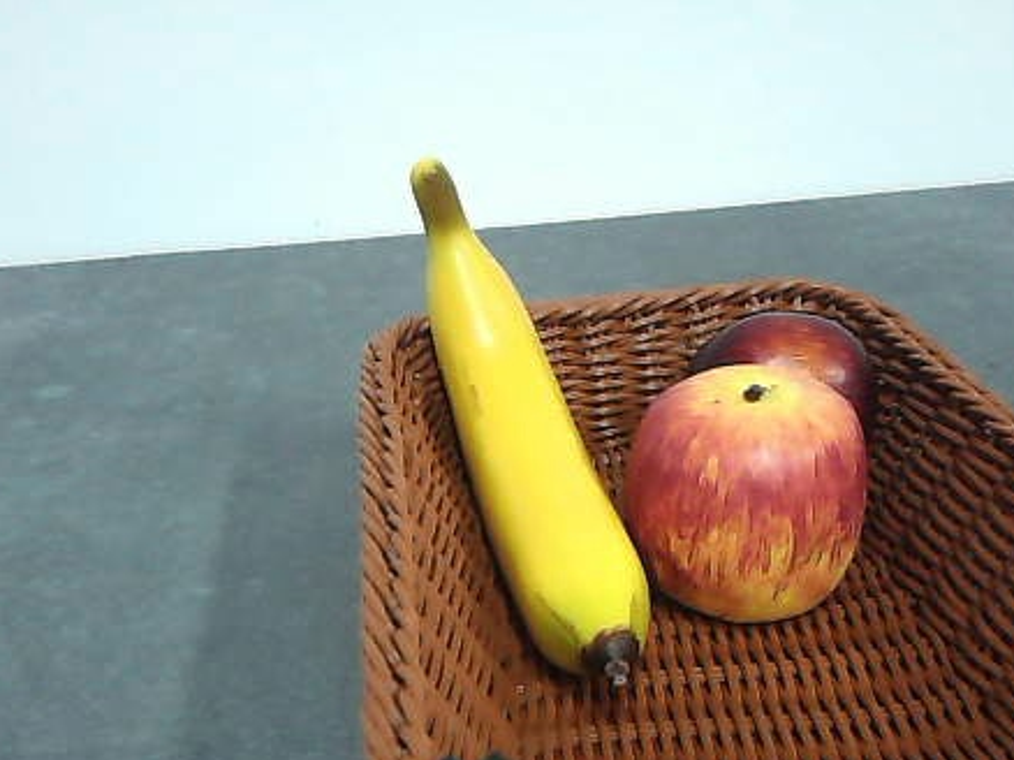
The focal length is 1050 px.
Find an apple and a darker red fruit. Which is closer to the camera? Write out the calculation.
Apple: at (746, 494), depth ≈ 28.9 cm
Darker red fruit: at (785, 339), depth ≈ 34.5 cm
Comparison: 28.9 < 34.5
Closer to the camera: apple
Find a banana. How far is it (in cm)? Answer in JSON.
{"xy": [526, 441], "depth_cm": 32.6}
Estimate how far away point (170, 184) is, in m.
0.672
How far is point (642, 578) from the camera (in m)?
0.288
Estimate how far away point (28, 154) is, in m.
0.654
